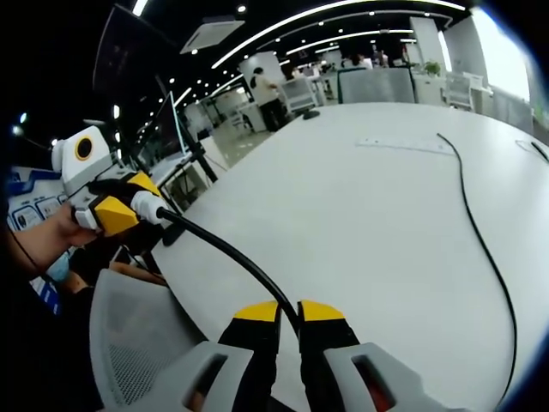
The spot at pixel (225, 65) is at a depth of 4060 millimetres.
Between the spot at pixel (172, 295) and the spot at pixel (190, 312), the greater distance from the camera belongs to the spot at pixel (172, 295).
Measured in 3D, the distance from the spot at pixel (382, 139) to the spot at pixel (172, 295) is 691 millimetres.
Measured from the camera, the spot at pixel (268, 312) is 86 millimetres away.
